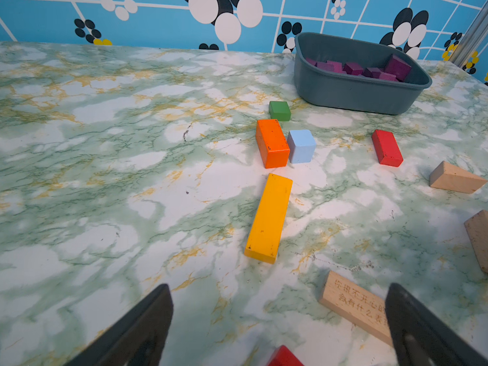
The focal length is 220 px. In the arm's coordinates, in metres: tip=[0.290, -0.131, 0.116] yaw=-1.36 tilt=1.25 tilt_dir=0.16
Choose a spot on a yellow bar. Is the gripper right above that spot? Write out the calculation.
Yellow bar: at (265, 235)
Where the gripper would land: (252, 341)
Gap right in the image ≈ 0.005 m
Gap up in the image ≈ 0.076 m
Image right, in the arm's axes = (cos(yaw), sin(yaw)) = (cos(-1.36), sin(-1.36)) = (0.209, -0.978)
Image up, in the arm's axes = (-sin(yaw), cos(yaw)) = (0.978, 0.209)
Move = gap right · image right + gap up · image up = 0.005 · (0.209, -0.978) + 0.076 · (0.978, 0.209) = (0.075, 0.011) m
New position = tip + move = (0.290, -0.131) + (0.075, 0.011) = (0.365, -0.120) m
Distance to move = √(0.075² + 0.011²) = 0.076 m
Lined up (within 0.02 m)? 0.076 ≥ 0.02, so no
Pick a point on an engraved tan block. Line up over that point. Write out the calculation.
Engraved tan block: at (352, 301)
Where the gripper would land: (252, 341)
Gap right in the image ≈ 0.082 m
Gap up in the image ≈ 0.025 m
Image right, in the arm's axes = (cos(yaw), sin(yaw)) = (cos(-1.36), sin(-1.36)) = (0.209, -0.978)
Image up, in the arm's axes = (-sin(yaw), cos(yaw)) = (0.978, 0.209)
Move = gap right · image right + gap up · image up = 0.082 · (0.209, -0.978) + 0.025 · (0.978, 0.209) = (0.042, -0.075) m
New position = tip + move = (0.290, -0.131) + (0.042, -0.075) = (0.332, -0.206) m
Distance to move = √(0.042² + (-0.075)²) = 0.086 m
Lined up before the move (within 0.02 m)? 0.086 ≥ 0.02, so no
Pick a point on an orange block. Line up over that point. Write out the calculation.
Orange block: at (269, 134)
Where the gripper would land: (252, 341)
Gap right in the image ≈ 0.005 m
Gap up in the image ≈ 0.199 m
Image right, in the arm's axes = (cos(yaw), sin(yaw)) = (cos(-1.36), sin(-1.36)) = (0.209, -0.978)
Image up, in the arm's axes = (-sin(yaw), cos(yaw)) = (0.978, 0.209)
Move = gap right · image right + gap up · image up = 0.005 · (0.209, -0.978) + 0.199 · (0.978, 0.209) = (0.196, 0.037) m
New position = tip + move = (0.290, -0.131) + (0.196, 0.037) = (0.486, -0.094) m
Distance to move = √(0.196² + 0.037²) = 0.199 m
Lined up before the move (within 0.02 m)? 0.199 ≥ 0.02, so no
